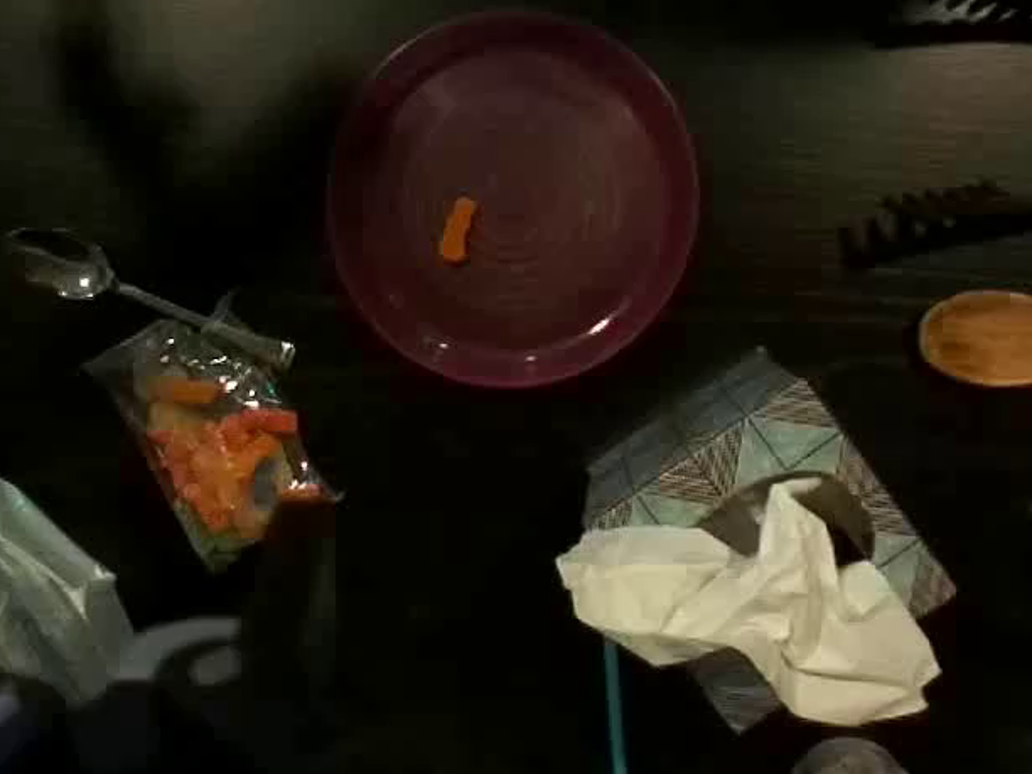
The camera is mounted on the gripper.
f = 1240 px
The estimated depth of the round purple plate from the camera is 627 mm.
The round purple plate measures 184 mm across.
